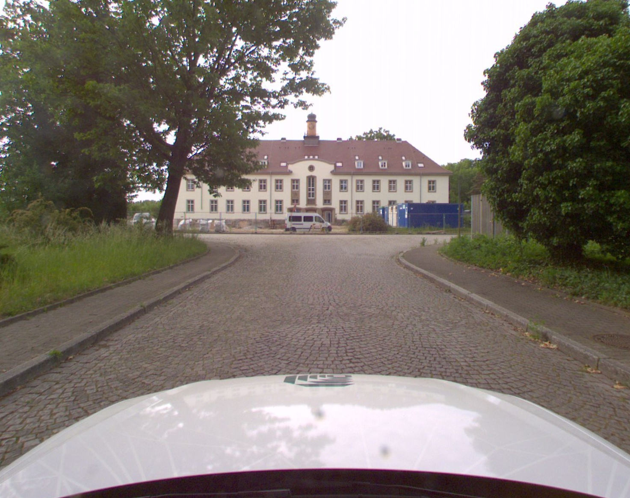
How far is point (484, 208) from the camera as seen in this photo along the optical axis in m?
20.5

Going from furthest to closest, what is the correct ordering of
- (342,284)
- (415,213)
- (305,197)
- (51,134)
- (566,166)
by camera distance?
(305,197)
(415,213)
(51,134)
(342,284)
(566,166)

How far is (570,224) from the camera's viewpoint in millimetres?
8734

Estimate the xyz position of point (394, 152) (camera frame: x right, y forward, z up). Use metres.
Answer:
(15.22, 78.86, 18.44)

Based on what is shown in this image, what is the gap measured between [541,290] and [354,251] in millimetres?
10525

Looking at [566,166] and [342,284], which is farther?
[342,284]

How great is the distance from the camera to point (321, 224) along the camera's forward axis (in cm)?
4433

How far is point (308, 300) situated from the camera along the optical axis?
7.71 metres

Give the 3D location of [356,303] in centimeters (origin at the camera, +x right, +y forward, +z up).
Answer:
(73, 746, -93)

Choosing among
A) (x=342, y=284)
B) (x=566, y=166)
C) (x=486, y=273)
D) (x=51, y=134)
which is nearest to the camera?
(x=566, y=166)

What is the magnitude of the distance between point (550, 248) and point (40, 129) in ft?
88.1

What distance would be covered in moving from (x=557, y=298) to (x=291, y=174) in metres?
68.7

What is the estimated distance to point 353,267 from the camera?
12.8 metres

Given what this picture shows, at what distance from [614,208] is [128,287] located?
976 cm

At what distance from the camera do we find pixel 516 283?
9.66m

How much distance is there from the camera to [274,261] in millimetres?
14994

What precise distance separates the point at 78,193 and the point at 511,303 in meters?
21.7

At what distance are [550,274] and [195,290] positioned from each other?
767 centimetres

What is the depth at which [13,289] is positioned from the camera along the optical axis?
268 inches

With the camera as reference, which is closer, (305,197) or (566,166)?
(566,166)

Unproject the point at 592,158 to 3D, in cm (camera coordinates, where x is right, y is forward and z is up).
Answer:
(533, 789, 173)

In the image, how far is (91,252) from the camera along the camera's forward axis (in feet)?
33.9

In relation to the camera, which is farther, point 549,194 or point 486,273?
point 486,273
